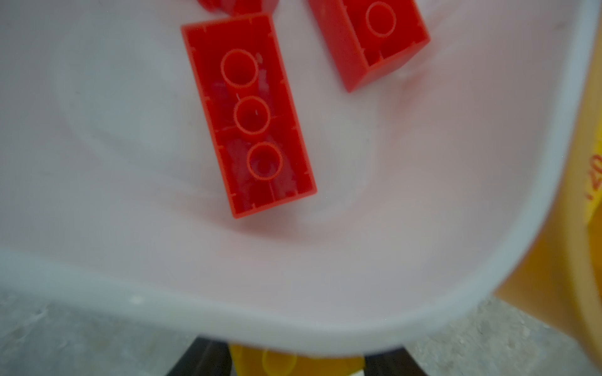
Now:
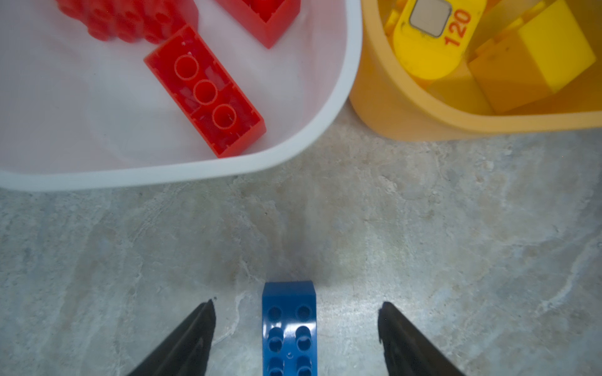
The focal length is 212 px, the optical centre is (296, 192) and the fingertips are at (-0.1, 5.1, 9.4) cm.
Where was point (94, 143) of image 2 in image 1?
[50, 102]
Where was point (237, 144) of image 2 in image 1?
[267, 210]
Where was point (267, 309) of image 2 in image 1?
out of view
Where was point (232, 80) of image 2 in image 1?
[296, 118]
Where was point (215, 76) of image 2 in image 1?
[273, 99]
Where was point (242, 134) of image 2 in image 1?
[279, 199]
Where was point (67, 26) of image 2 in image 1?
out of view
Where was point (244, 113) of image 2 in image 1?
[292, 168]
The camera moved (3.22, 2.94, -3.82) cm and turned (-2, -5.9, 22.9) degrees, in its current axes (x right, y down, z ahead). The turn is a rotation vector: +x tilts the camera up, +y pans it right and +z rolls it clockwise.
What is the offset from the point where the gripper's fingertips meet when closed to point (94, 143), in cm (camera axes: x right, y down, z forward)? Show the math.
In image 1: (50, 102)
Lens distortion: small
Without the rotation = (50, 102) rotated by (2, 5.9, -22.9) degrees = (80, 193)
Shift in y = 193 − 143 = 50 px
Pixels from centre = 193 − 192 = 1 px
Depth = (focal length × move down − pixels from centre × move ahead) / shift = (212 × 2.94 − 1 × (-3.82)) / 50 = (623.28 − (-3.82)) / 50 = 627.1 / 50 = 12.5 cm
Right of the camera ≈ -12.0 cm
Down from the camera ≈ -2.7 cm
From the fingertips = (right, down, depth) − fingertips = (-12.0, -2.7, 12.5) − (-0.1, 5.1, 9.4) = (-11.9, -7.8, 3.1) cm
Would closing now pinch that exact spot? no
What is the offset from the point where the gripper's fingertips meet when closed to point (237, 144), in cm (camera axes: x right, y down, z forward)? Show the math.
In image 1: (267, 210)
Lens distortion: small
Without the rotation = (267, 210) rotated by (2, 5.9, -22.9) degrees = (296, 208)
Shift in y = 208 − 144 = 64 px
Pixels from centre = 208 − 192 = 16 px
Depth = (focal length × move down − pixels from centre × move ahead) / shift = (212 × 2.94 − 16 × (-3.82)) / 64 = (623.28 − (-61.12)) / 64 = 684.4 / 64 = 10.7 cm
Right of the camera = (x − centre x) × depth / focal length = (237 − 296) × 10.7 / 212 = -3.0 cm
Down from the camera = (y − centre y) × depth / focal length = (144 − 192) × 10.7 / 212 = -2.4 cm
From the fingertips = (right, down, depth) − fingertips = (-3.0, -2.4, 10.7) − (-0.1, 5.1, 9.4) = (-2.9, -7.5, 1.3) cm
Would closing now pinch that exact spot? no
